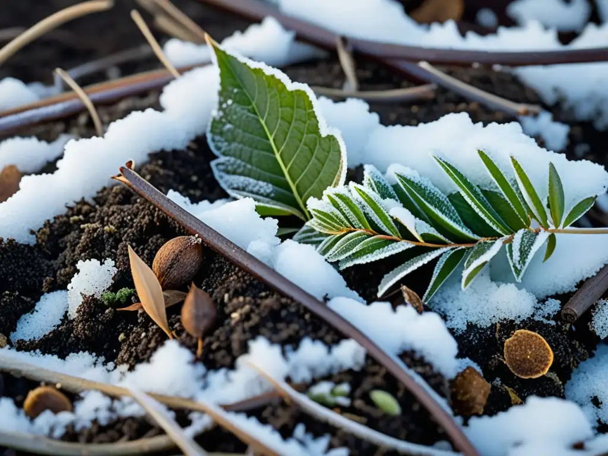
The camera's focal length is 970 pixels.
Do you think the thin dried stem at (381, 94) or the surface at (486, 131) is closer to the camera? Tell me briefly. Should be the surface at (486, 131).
So how far away from us is the wood chip at (469, 393) in this picture? No need to be exact. Tell me briefly. 29 cm or so.
Can you tell how much farther the camera is from the surface at (305, 0) than from the round brown seed at (177, 261)? No need to be exact. Tell me briefly. About 13 cm.
Tell me the distance from the camera to the brown seed pod at (198, 313). No need to be exact. Answer in a sentence. It's 29 cm away.
which is deeper the surface at (309, 326) or the surface at (567, 77)
Tell me briefly. Farther: the surface at (567, 77)
The papery dried leaf at (149, 292) is how far from the camera? No need to be exact. Answer in a sentence. It's about 30 cm away.
what is distance between the thin dried stem at (381, 94) and the round brown seed at (177, 261)
No need to be exact. Tell me briefly. About 14 cm.
